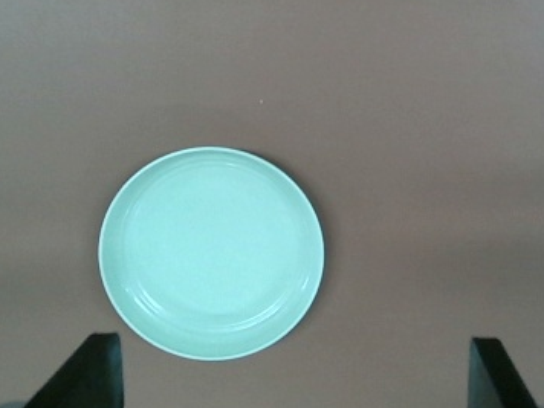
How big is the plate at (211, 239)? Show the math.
Actual size ≈ 19.8 cm
Edges: (100, 253), (323, 253)
Size in the image = 323 - 100 = 223 px
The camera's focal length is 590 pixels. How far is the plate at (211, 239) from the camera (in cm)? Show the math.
Depth = focal length * actual size / size in the image = 590 * 19.8 / 223 = 52.4 cm
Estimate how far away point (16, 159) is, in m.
0.53
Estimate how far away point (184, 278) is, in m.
0.55
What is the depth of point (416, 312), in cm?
57.0
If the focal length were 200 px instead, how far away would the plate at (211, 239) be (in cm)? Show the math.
Depth = focal length * actual size / size in the image = 200 * 19.8 / 223 = 17.8 cm
